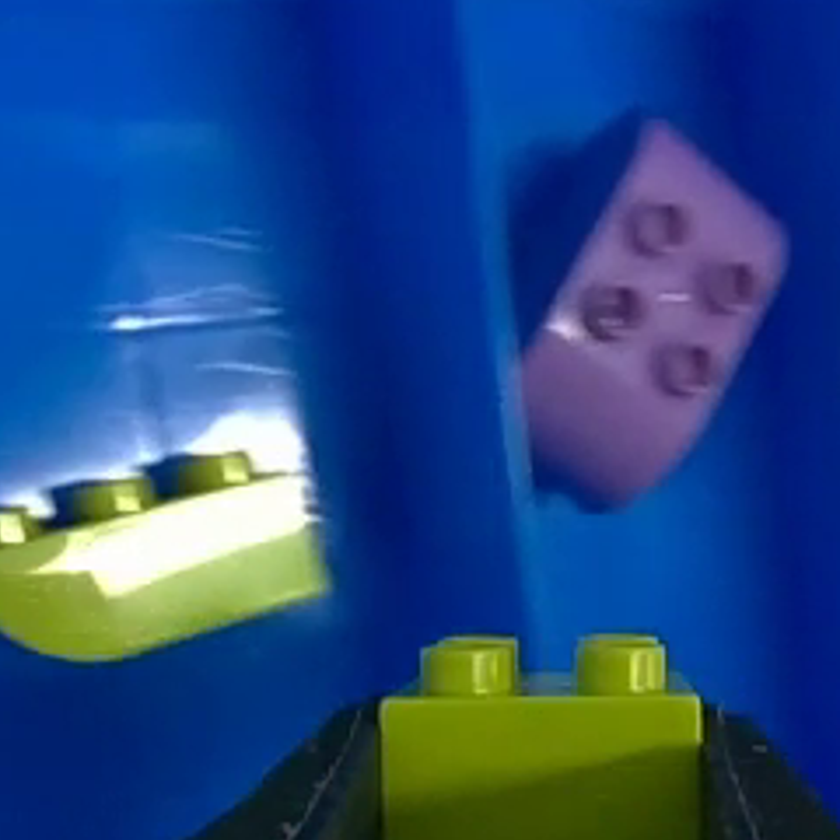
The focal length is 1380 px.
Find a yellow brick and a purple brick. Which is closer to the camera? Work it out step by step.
Yellow brick: at (145, 558), depth: about 19.0 cm
Purple brick: at (652, 309), depth: about 21.6 cm
Compare the depths: 19.0 < 21.6
Answer: yellow brick
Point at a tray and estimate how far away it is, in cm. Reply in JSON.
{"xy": [40, 117], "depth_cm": 20.8}
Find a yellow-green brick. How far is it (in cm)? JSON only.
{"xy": [537, 782], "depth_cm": 13.1}
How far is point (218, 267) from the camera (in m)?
0.22
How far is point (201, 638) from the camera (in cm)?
22.3
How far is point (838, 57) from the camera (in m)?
0.23
